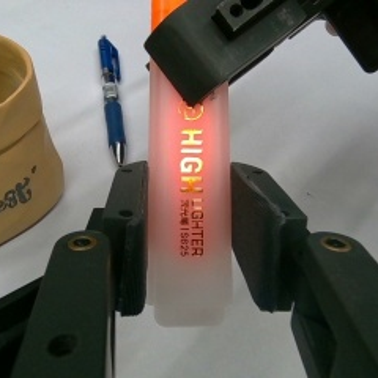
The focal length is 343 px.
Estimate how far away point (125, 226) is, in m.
0.077
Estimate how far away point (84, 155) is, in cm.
21.7
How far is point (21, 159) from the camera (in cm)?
14.7
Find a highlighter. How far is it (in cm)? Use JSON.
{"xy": [189, 213], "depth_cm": 9.4}
